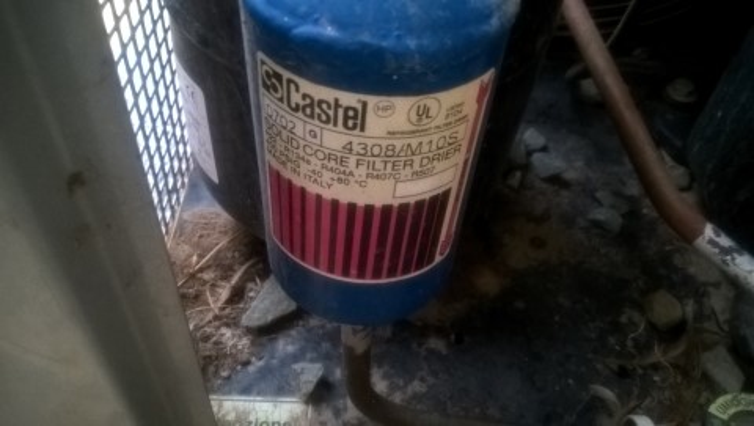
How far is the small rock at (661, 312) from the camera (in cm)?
36.9
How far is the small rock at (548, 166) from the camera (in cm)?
45.6
